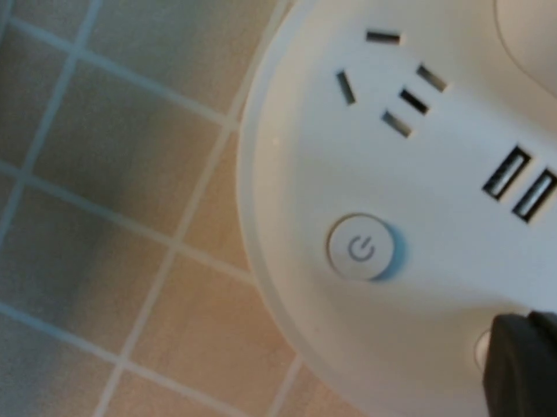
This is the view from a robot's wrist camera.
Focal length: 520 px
the power button @ <360, 241> grasp width:
0.015 m.
